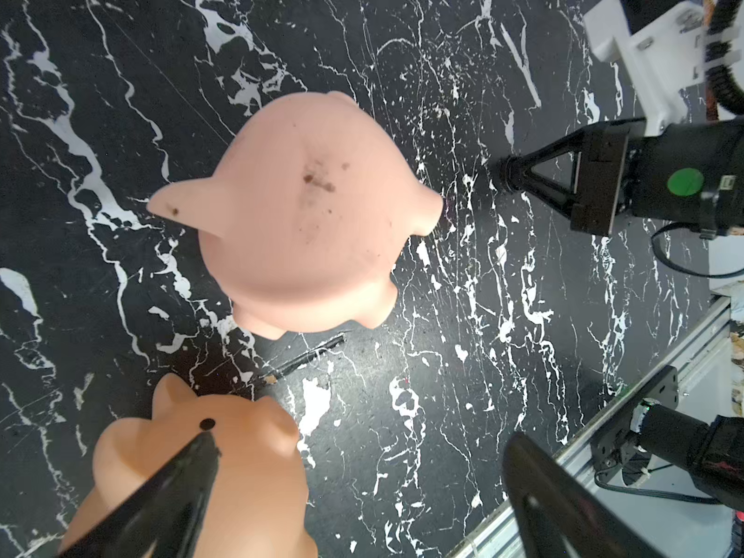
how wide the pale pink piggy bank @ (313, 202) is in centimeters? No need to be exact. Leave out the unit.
9
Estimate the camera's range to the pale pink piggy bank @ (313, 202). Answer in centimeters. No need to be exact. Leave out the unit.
13
